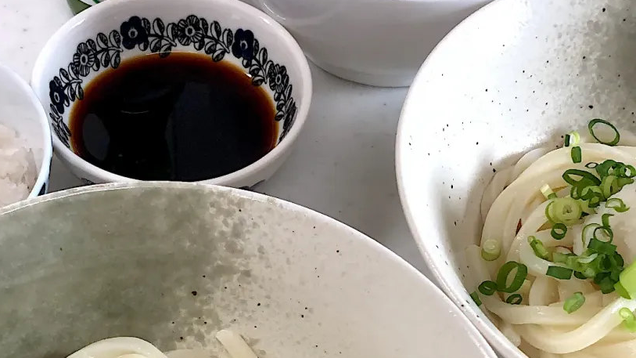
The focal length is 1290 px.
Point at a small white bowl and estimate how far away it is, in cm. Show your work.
Position in the image: (166, 37)
Opposite edges: (37, 59), (310, 71)
Apparent size = sqrt((310 - 37)^2 + (71 - 59)^2) = 273 px
Real size: about 11.8 cm
Depth = focal length * real size / apparent size = 1290 * 11.8 / 273 = 55.8 cm
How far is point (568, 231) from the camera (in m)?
0.538
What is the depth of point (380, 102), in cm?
60.0
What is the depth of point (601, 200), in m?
0.533
